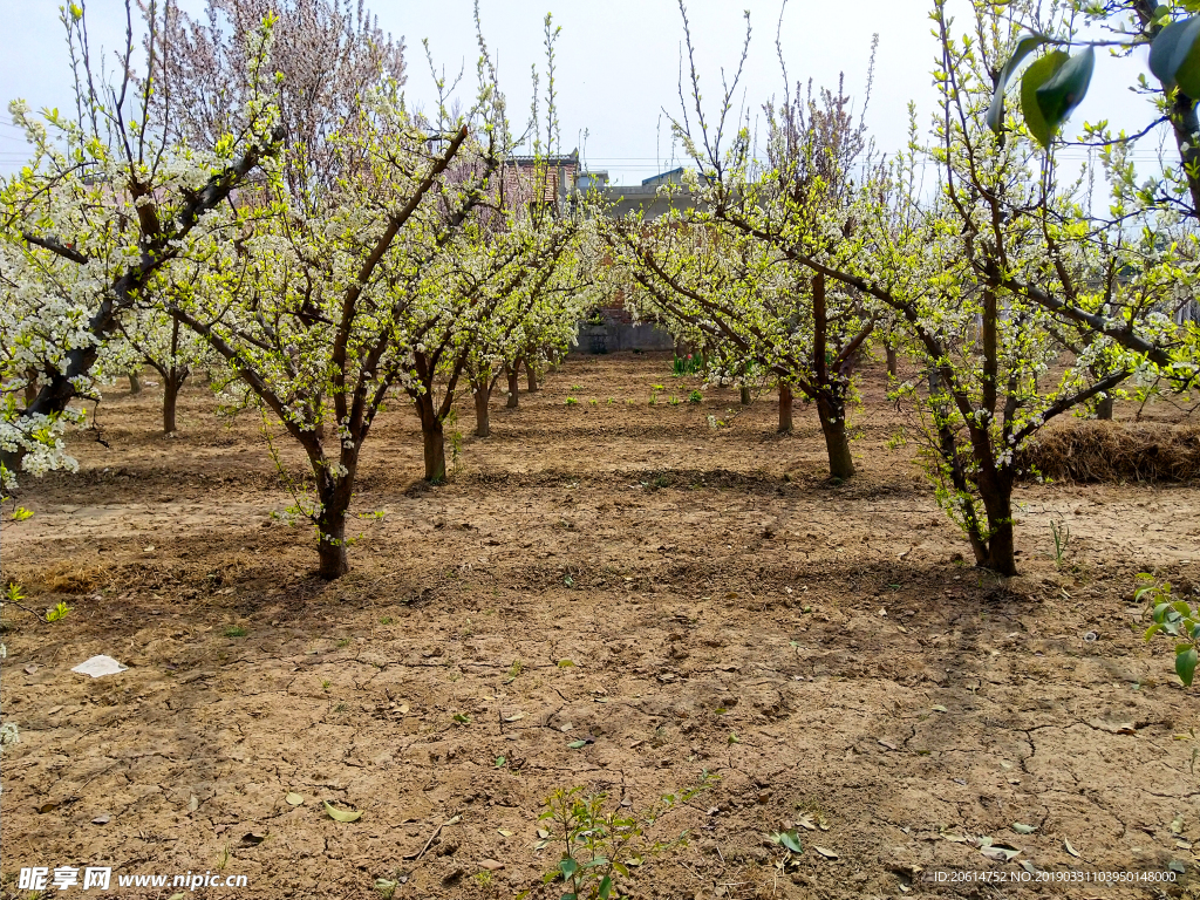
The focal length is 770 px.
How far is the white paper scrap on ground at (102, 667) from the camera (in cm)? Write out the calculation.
Endpoints: (73, 672), (120, 662)
Real size ≈ 25.5 cm
Size in the image = √((120 − 73)² + (672 − 662)²) = 48 px
Distance from the camera = focal length × real size / size in the image = 770 × 25.5 / 48 = 409.1 cm
